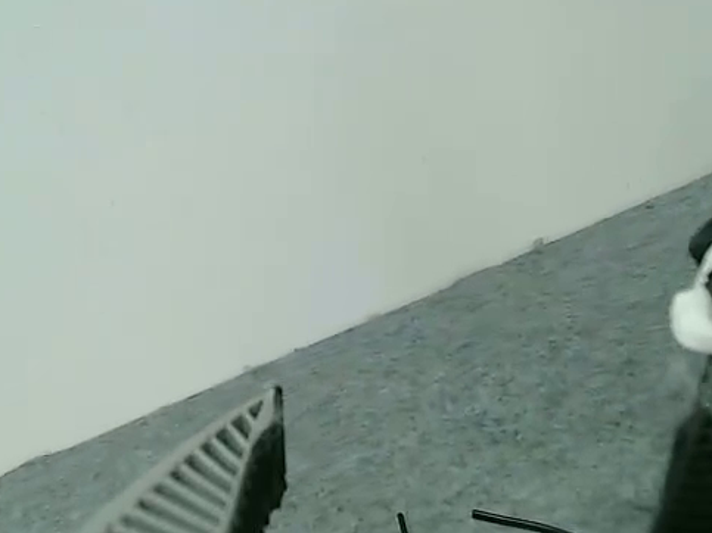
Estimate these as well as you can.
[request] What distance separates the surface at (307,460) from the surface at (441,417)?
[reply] It comes to 9.8 centimeters.
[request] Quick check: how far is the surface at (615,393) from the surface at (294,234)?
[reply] roughly 27.6 centimeters
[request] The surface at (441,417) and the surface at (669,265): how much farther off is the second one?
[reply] About 11.7 centimeters.
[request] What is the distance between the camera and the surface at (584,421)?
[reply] The depth is 43.3 centimeters.
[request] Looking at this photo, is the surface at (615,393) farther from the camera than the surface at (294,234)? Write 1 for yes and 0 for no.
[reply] 0
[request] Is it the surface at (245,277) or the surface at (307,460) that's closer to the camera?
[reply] Looks like the surface at (307,460).
